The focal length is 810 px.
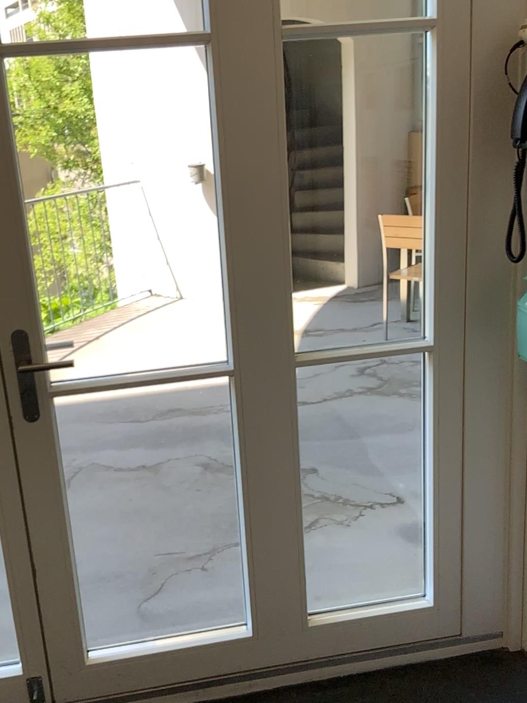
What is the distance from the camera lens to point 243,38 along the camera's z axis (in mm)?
1829

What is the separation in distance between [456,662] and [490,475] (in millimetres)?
564

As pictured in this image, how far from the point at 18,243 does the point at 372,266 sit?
204cm

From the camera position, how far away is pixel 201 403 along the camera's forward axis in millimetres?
4416

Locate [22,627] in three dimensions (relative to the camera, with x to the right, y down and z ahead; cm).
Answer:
(-65, 74, 215)

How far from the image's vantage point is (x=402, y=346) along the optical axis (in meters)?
3.21

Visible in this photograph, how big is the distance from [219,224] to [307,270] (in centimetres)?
228

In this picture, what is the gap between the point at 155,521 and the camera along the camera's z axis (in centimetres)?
318

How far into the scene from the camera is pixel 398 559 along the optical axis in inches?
112

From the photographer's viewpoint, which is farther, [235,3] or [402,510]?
[402,510]

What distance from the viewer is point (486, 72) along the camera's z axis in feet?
6.42

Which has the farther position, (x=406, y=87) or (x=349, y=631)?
(x=406, y=87)

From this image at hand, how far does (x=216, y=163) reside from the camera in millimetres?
1907

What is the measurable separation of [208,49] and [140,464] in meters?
2.25

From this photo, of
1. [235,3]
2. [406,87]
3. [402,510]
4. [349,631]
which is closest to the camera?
[235,3]

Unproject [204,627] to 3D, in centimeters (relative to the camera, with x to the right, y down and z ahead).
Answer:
(-18, 85, 249)

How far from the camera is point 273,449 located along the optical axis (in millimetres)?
2121

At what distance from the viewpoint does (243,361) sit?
6.70 ft

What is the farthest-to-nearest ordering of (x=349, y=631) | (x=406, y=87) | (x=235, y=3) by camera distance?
(x=406, y=87) > (x=349, y=631) > (x=235, y=3)

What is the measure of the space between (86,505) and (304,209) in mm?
1803

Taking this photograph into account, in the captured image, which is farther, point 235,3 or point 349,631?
point 349,631

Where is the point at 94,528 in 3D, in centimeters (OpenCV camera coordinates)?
(-66, 69, 312)

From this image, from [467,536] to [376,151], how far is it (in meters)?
1.50
